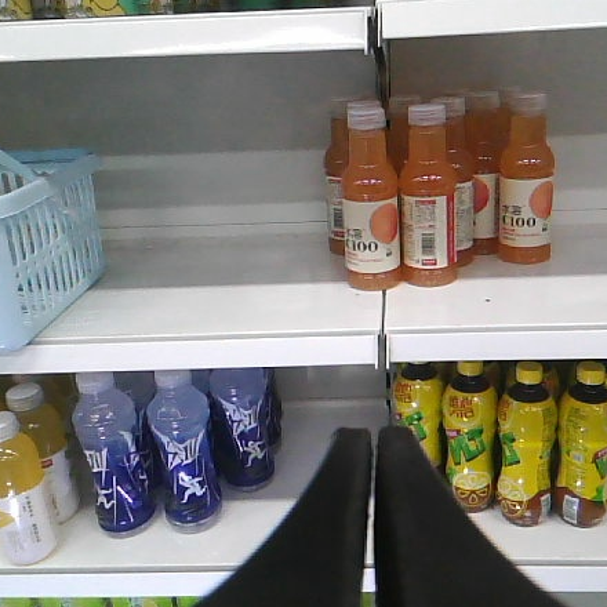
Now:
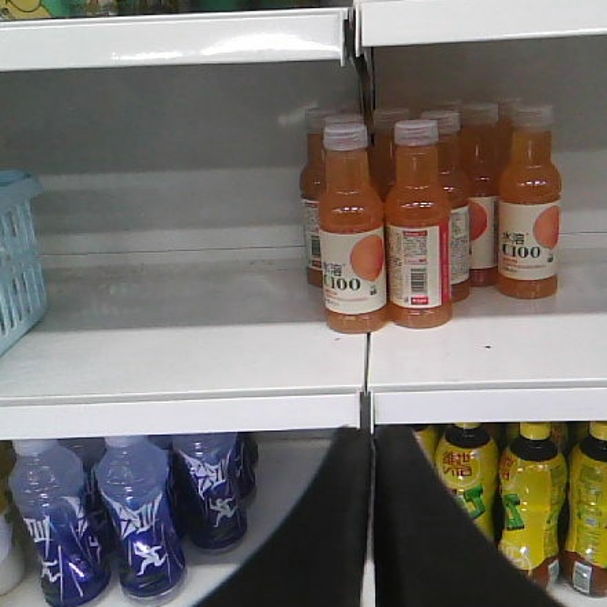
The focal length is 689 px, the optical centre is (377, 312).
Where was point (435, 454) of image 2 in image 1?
[442, 399]
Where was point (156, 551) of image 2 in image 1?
[198, 481]
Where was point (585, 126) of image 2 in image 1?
[579, 113]
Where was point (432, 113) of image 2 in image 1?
[441, 99]
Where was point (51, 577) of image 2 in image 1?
[106, 503]
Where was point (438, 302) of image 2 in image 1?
[445, 264]
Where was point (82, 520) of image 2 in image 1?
[133, 454]
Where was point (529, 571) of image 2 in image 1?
[523, 502]
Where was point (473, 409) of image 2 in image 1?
[475, 347]
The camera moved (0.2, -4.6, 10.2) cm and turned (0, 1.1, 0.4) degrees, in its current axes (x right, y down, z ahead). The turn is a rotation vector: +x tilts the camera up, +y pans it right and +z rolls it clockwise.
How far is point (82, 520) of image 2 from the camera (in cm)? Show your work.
Match in image 1: (133, 454)
Lens distortion: small
With the camera's turn undone = (133, 454) rotated by (0, -1.1, -0.4) degrees = (119, 457)
Parallax in y = 457 - 520 = -63 px
Pixels from centre = 457 - 312 = 145 px
Depth = (focal length * move down - pixels from centre * move ahead) / parallax = (689 * (-4.6) - 145 * 10.2) / (-63) = (-3169.4 - 1479) / (-63) = -4648.4 / (-63) = 73.8 cm
